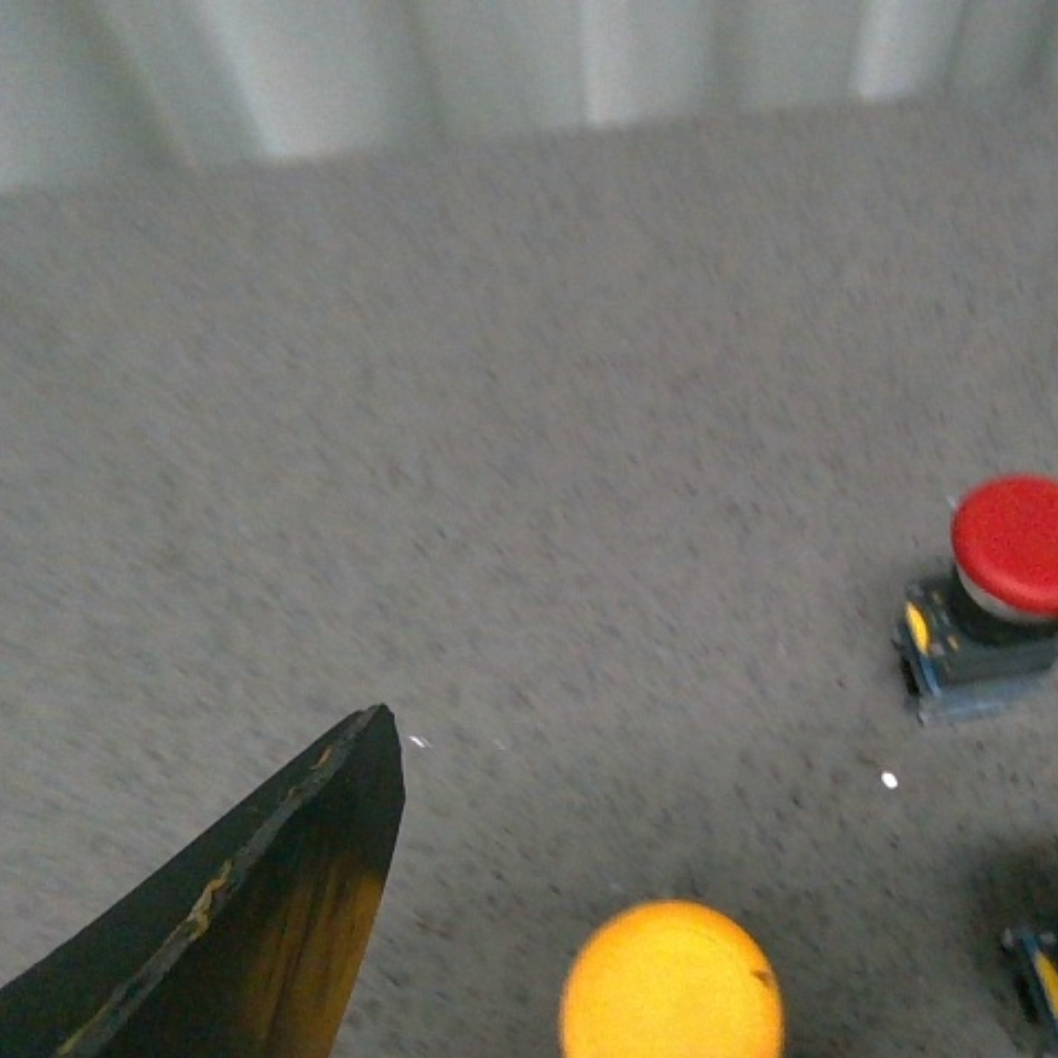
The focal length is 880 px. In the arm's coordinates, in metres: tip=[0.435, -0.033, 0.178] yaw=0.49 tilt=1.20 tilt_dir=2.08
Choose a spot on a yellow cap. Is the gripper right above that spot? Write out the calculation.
Yellow cap: pixel (671, 981)
Spot straight below the gripper: (721, 902)
Offset right in the image ~ -0.009 m
Offset up in the image ~ -0.013 m
Image right, in the arm's axes = (cos(yaw), sin(yaw)) = (cos(0.49), sin(0.49)) = (0.882, 0.471)
Image up, in the arm's axes = (-sin(yaw), cos(yaw)) = (-0.471, 0.882)
Move = offset right * image right + offset up * image up = -0.009 * (0.882, 0.471) + (-0.013) * (-0.471, 0.882) = (-0.002, -0.016) m
Target = tip + move = (0.435, -0.033) + (-0.002, -0.016) = (0.433, -0.049) m
Length of the move = sqrt((-0.002)**2 + (-0.016)**2) = 0.016 m
Lined up (within 0.02 m)? 0.016 < 0.02, so yes
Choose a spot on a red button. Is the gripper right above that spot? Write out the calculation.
Red button: pixel (1034, 541)
Spot straight below the gripper: (721, 902)
Offset right in the image ~ 0.075 m
Offset up in the image ~ 0.080 m
Image right, in the arm's axes = (cos(yaw), sin(yaw)) = (cos(0.49), sin(0.49)) = (0.882, 0.471)
Image up, in the arm's axes = (-sin(yaw), cos(yaw)) = (-0.471, 0.882)
Move = offset right * image right + offset up * image up = 0.075 * (0.882, 0.471) + 0.080 * (-0.471, 0.882) = (0.028, 0.106) m
Target = tip + move = (0.435, -0.033) + (0.028, 0.106) = (0.463, 0.073) m
Length of the move = sqrt(0.028**2 + 0.106**2) = 0.110 m
Lined up (within 0.02 m)? 0.110 >= 0.02, so no
